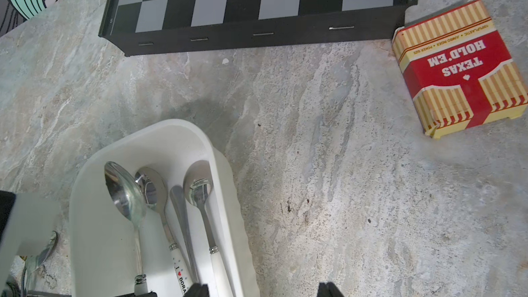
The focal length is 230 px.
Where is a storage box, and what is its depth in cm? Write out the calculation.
Pixel: (466, 86)
Opposite edges: (439, 14), (482, 123)
Size in pixels = sqrt((482 - 439)^2 + (123 - 14)^2) = 117 px
Actual size ≈ 9.4 cm
Distance = focal length * actual size / size in pixels = 230 * 9.4 / 117 = 18.5 cm
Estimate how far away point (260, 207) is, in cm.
23.0
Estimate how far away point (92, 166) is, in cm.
23.0
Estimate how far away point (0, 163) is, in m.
0.357
